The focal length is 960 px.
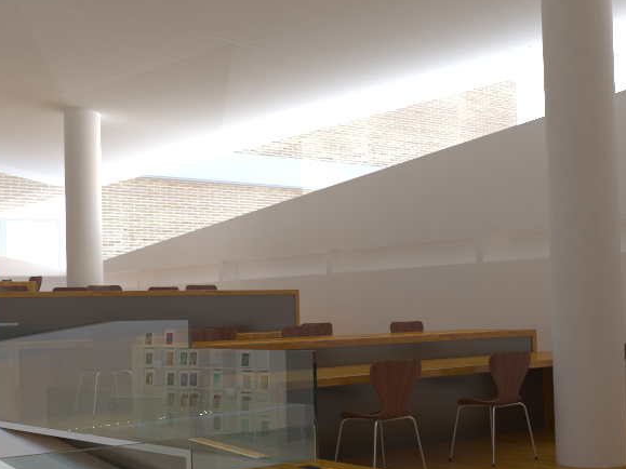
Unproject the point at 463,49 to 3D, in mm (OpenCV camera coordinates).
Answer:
(1335, -1642, 8595)

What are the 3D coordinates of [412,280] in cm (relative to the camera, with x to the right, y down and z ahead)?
(99, 46, 953)

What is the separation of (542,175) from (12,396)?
4.74 meters

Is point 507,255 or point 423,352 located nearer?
point 423,352

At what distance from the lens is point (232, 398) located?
17.5 feet

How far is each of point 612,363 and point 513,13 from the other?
127 inches

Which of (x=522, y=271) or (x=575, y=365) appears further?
(x=522, y=271)

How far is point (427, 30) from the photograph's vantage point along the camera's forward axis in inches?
321

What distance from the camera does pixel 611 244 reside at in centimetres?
576

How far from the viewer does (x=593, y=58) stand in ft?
19.1

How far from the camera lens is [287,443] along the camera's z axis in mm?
4721

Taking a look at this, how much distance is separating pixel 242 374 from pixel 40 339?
93.1 inches

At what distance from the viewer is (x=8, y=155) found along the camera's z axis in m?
14.5

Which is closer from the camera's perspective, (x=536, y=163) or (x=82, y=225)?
(x=536, y=163)

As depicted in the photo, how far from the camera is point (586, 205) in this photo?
18.9 ft

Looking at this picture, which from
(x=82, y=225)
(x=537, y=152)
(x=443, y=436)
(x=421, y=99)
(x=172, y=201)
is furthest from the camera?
(x=172, y=201)

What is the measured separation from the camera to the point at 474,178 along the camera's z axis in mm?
8939

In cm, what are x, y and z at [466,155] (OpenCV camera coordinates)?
(144, -74, 902)

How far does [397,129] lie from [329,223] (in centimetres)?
135

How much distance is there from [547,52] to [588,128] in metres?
0.56

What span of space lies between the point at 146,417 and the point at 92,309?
259cm

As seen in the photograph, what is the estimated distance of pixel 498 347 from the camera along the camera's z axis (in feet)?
24.2

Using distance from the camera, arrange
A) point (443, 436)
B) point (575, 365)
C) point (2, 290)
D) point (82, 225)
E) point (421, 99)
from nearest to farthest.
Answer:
point (575, 365)
point (443, 436)
point (2, 290)
point (421, 99)
point (82, 225)
